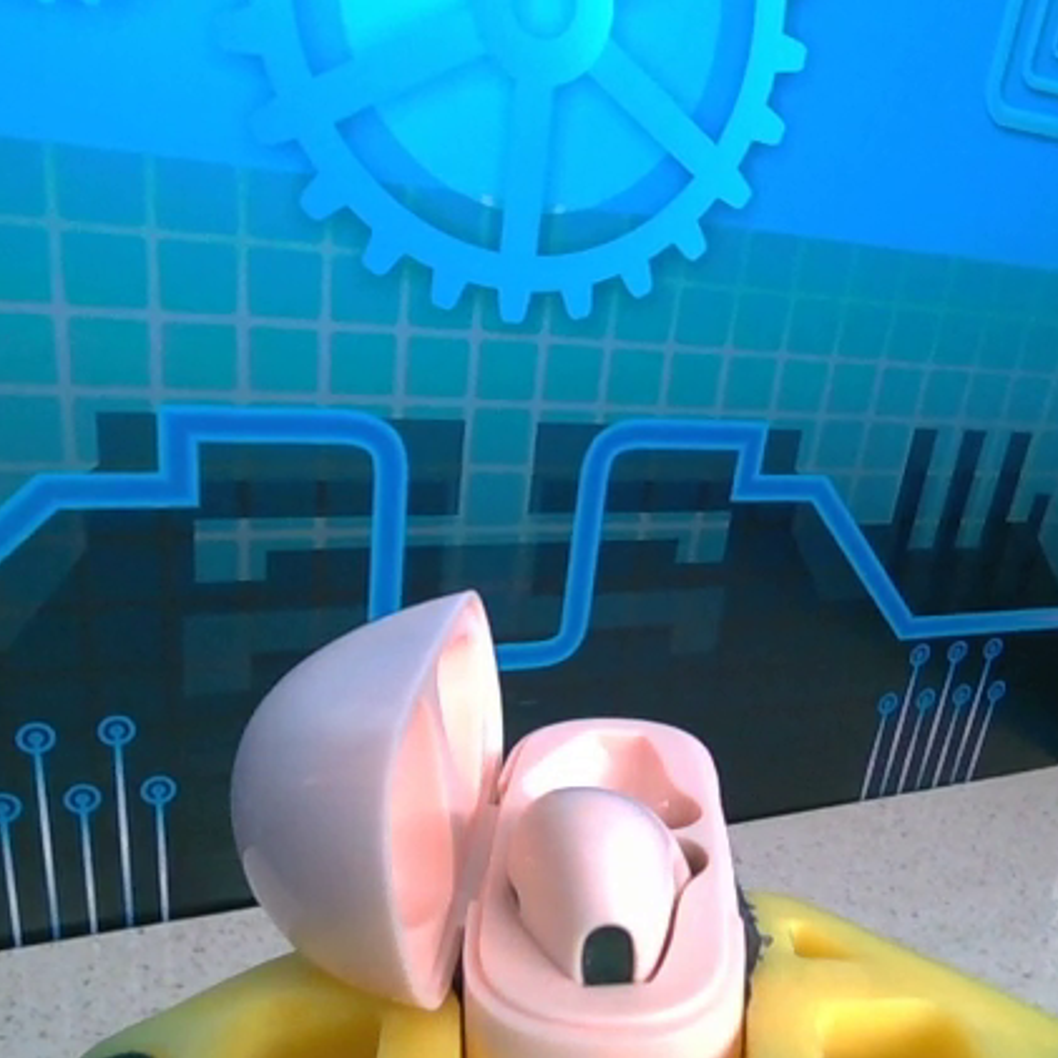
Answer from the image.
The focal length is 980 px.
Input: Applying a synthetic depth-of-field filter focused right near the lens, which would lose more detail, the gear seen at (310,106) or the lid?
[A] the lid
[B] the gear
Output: [B] the gear
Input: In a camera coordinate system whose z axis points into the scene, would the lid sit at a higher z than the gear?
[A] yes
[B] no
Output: [B] no
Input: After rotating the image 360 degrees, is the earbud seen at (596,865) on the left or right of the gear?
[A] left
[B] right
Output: [B] right
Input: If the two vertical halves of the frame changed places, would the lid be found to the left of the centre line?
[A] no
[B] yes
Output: [A] no
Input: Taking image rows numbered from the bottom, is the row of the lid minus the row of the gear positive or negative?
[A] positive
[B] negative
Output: [B] negative
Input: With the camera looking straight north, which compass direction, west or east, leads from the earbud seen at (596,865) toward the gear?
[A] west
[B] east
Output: [A] west
